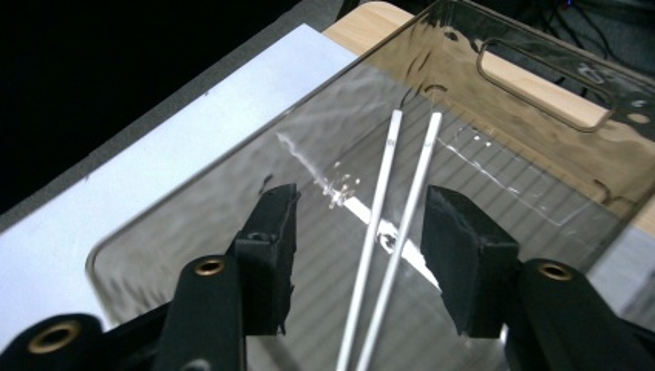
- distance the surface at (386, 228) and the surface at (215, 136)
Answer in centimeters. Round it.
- Approximately 17cm.
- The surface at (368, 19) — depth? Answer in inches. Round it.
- Approximately 14in.
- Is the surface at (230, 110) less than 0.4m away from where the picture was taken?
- Yes.
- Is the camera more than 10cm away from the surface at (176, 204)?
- Yes.
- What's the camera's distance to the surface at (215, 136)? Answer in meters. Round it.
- Approximately 0.29m.
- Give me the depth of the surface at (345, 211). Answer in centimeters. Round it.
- Approximately 23cm.
